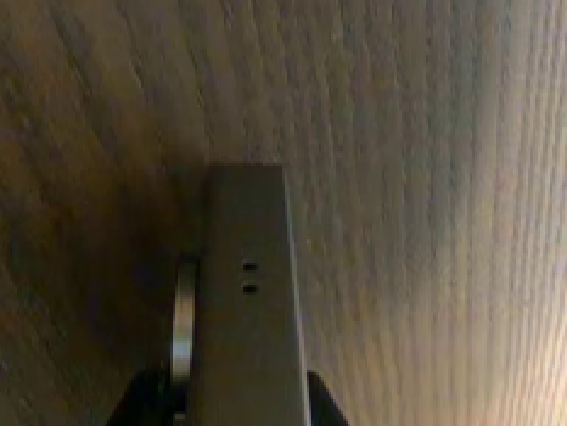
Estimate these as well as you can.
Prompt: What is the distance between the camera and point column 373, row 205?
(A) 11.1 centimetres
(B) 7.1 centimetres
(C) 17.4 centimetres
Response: A

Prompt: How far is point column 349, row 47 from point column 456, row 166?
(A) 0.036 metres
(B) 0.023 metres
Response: A

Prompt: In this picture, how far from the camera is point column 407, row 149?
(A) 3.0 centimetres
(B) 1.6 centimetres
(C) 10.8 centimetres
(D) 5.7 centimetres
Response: C

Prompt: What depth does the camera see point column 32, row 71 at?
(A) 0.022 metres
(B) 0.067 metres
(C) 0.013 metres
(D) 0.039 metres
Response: B

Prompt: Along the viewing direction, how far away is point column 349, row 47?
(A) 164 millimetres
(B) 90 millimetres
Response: B

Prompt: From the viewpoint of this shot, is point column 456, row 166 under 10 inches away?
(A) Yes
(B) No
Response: A

